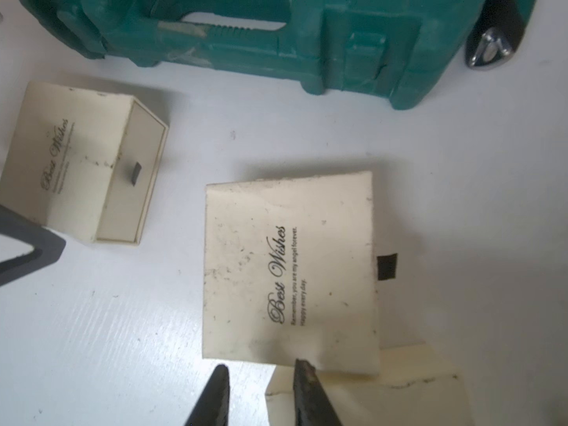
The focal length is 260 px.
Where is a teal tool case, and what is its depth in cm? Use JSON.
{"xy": [380, 47], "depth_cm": 10.9}
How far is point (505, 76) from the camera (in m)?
0.135
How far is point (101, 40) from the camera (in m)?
0.168
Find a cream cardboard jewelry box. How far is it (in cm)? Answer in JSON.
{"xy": [83, 160], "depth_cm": 14.5}
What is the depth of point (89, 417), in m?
0.164
